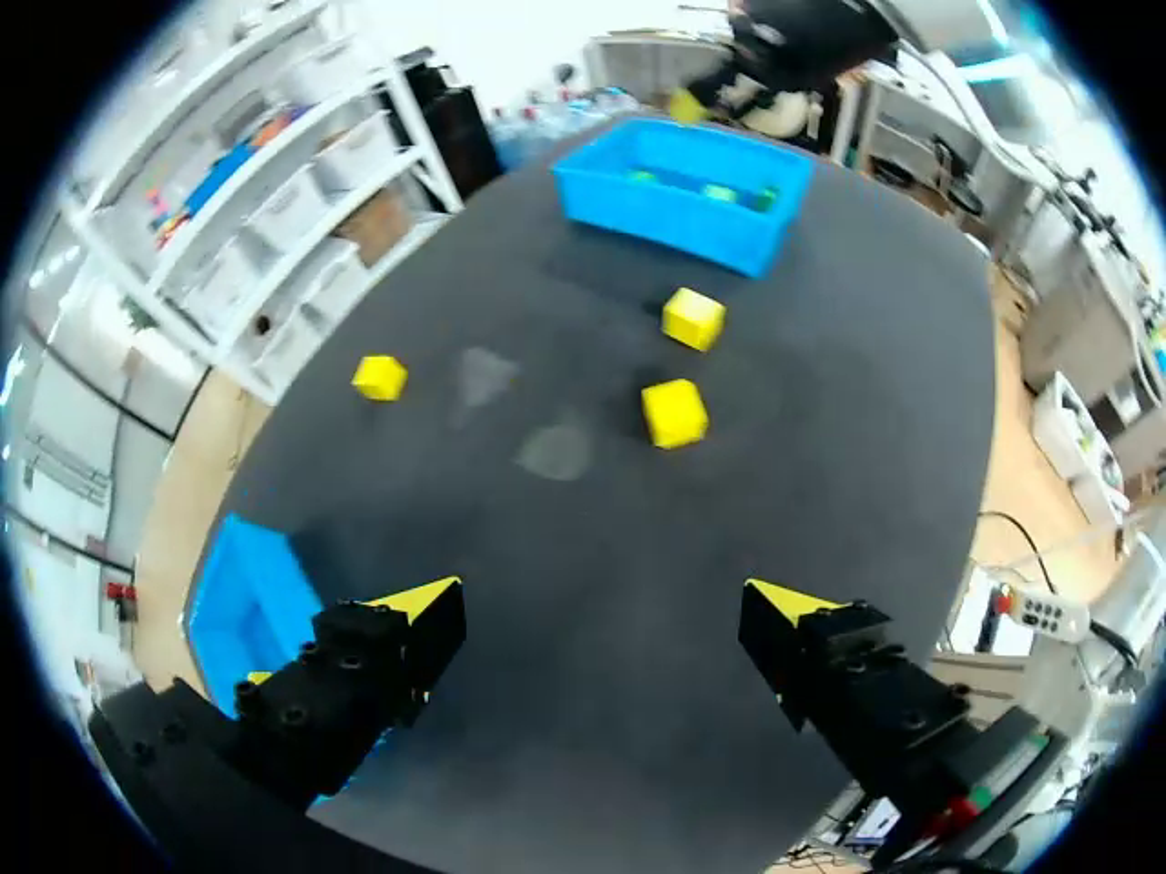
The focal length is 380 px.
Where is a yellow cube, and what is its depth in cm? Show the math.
Pixel: (675, 408)
Edges: (666, 384), (684, 443)
Size in the image = √((684 - 666)² + (443 - 384)²) = 62 px
Real size ≈ 4.1 cm
Distance = focal length · real size / size in the image = 380 · 4.1 / 62 = 25.1 cm
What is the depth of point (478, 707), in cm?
21.0
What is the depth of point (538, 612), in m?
0.232
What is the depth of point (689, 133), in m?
0.332
